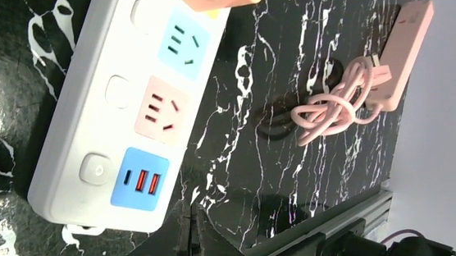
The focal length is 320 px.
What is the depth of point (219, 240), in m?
0.10
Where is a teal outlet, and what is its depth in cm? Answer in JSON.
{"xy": [186, 39], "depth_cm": 18.8}
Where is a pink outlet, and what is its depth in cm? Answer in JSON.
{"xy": [164, 105], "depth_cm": 18.7}
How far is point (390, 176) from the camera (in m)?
0.76
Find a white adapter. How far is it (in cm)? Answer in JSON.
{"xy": [107, 169], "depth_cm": 16.9}
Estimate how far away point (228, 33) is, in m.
0.26
